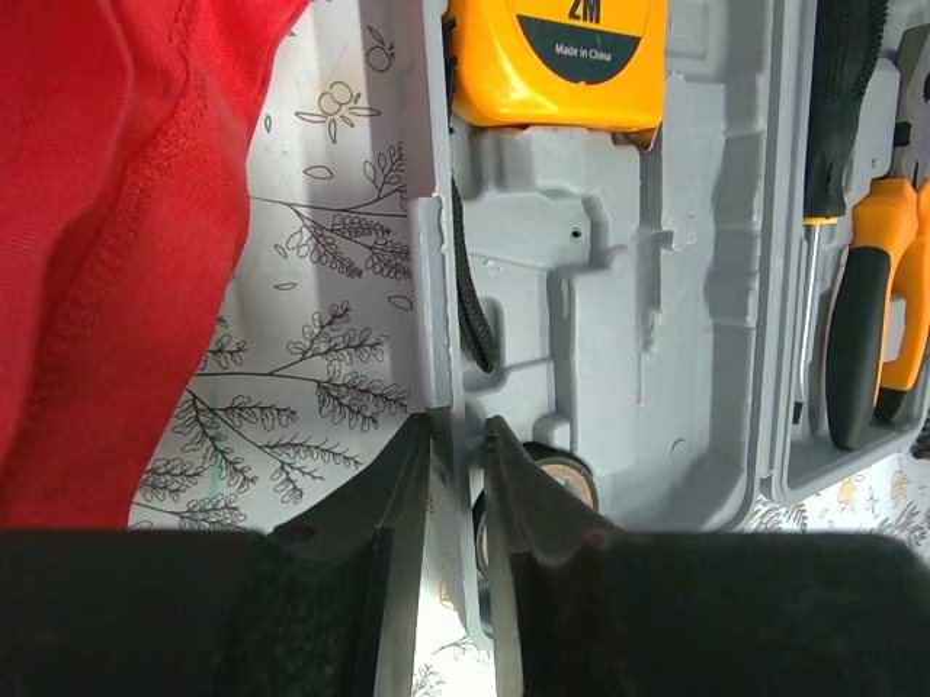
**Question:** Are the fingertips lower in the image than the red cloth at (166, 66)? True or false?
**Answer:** True.

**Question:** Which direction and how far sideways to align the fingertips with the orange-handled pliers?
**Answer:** Something like 16 cm right.

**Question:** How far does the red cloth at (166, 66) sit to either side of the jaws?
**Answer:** 5 cm left or so.

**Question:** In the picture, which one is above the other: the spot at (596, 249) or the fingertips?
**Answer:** The spot at (596, 249) appears above the fingertips in the picture.

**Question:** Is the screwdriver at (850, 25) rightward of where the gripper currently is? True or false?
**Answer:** True.

